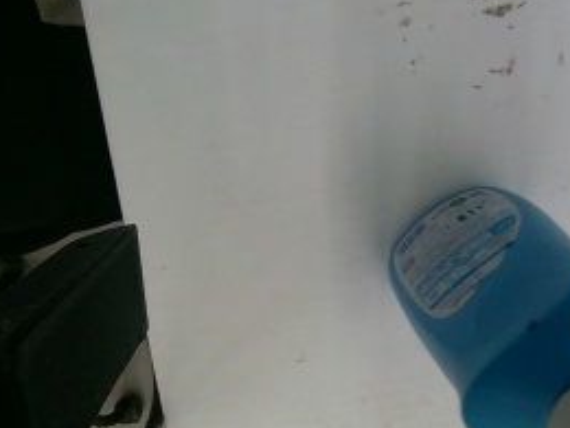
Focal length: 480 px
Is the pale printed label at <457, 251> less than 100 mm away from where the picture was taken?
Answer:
No
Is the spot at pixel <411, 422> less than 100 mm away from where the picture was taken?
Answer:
No
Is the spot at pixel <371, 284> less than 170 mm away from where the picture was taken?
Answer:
No
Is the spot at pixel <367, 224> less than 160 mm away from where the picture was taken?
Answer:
No
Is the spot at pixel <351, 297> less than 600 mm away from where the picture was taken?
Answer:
Yes
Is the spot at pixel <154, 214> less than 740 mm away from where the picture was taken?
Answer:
Yes
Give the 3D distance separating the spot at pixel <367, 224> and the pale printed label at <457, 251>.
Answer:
81 mm
